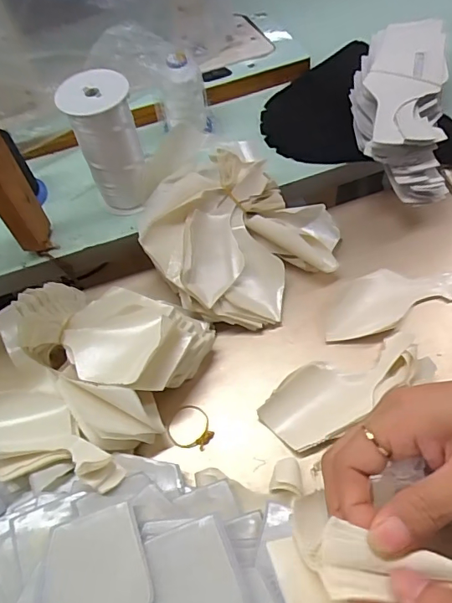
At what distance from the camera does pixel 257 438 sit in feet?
1.63

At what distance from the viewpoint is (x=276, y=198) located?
58.5cm

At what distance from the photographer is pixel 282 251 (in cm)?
57.9

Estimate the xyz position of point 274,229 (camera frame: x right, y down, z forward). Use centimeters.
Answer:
(5.8, -8.5, 57.1)

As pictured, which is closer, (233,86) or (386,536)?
(386,536)

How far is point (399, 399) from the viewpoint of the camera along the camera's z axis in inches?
8.92

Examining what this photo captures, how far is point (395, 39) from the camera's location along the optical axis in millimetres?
602

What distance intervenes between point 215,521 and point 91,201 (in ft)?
1.42

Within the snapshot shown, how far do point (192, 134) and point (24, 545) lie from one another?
453 mm

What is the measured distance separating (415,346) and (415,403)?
1.040ft

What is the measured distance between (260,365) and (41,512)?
0.849 ft

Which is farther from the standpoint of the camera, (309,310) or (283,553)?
(309,310)

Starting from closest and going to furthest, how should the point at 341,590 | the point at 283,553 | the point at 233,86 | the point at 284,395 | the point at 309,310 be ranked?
the point at 341,590
the point at 283,553
the point at 284,395
the point at 309,310
the point at 233,86

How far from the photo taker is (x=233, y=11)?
31.92 inches

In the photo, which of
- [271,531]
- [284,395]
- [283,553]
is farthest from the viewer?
[284,395]

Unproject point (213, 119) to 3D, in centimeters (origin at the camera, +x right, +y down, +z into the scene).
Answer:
(-1.8, -26.0, 68.3)

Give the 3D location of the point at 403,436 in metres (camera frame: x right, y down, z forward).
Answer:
(0.081, 0.061, 0.217)

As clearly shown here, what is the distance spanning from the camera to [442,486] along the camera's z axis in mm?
206

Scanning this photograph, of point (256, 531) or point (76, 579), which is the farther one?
point (256, 531)

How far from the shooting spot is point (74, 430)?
1.510 ft

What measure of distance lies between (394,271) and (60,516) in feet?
1.47

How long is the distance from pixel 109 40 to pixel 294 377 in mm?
437

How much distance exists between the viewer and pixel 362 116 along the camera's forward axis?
620 millimetres
